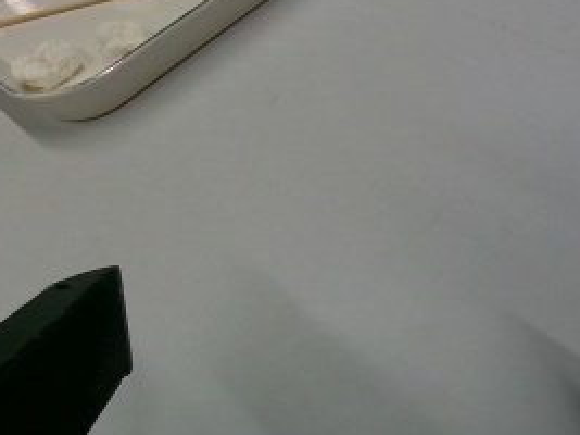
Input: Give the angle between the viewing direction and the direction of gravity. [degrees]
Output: 39 degrees.
